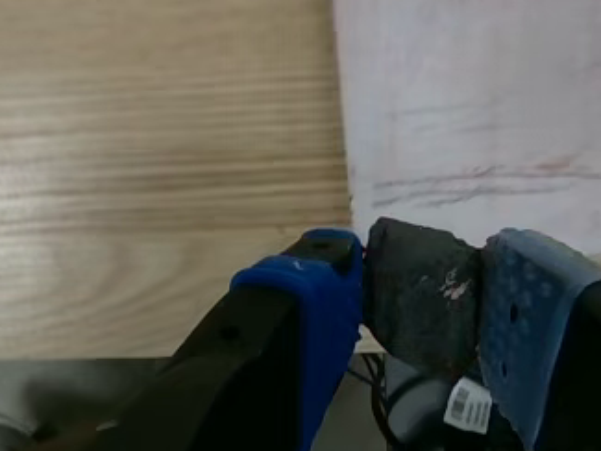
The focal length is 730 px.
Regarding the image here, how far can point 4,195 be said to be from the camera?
0.563 feet

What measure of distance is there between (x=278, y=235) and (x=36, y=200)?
2.23 inches

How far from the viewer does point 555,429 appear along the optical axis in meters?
0.117

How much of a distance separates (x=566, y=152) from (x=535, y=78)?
0.016 meters

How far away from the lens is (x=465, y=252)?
13.9 cm

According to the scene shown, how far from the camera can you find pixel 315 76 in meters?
0.151

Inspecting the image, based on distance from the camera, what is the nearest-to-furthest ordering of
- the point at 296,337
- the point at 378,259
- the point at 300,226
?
the point at 296,337, the point at 378,259, the point at 300,226

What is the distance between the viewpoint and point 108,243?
174 mm

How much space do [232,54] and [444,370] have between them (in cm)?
7.8

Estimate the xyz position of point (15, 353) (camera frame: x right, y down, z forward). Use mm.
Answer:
(-74, 34, 192)

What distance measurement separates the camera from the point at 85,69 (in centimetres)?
15.6

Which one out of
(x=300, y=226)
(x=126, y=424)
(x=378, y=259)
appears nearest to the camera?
(x=126, y=424)

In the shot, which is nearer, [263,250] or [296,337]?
[296,337]

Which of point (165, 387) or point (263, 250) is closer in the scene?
point (165, 387)

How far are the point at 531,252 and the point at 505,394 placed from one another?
0.029 metres

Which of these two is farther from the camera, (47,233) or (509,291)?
(47,233)

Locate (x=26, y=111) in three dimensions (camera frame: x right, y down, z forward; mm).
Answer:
(-59, -25, 162)

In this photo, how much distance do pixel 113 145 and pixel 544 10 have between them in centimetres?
9.3

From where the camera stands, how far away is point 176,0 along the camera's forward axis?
0.148 m

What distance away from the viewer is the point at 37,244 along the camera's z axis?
0.579 feet

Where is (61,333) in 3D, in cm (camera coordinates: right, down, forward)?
(-6.1, 2.8, 18.8)

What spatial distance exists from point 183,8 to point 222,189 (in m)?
0.040

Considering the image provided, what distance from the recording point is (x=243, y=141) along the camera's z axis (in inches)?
6.26
